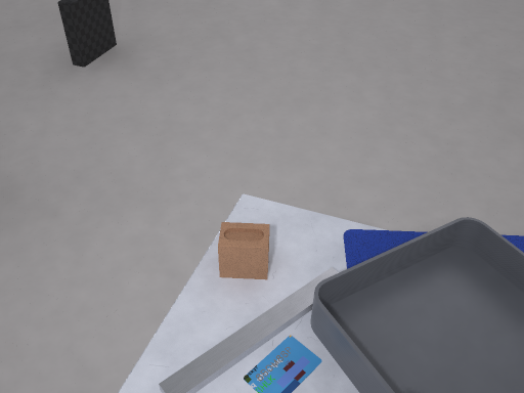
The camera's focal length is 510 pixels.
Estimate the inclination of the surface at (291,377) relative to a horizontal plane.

0 deg

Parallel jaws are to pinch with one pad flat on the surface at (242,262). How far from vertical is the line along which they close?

90 deg

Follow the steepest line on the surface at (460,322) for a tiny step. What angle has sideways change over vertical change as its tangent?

90 deg

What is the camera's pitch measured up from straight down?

50 deg

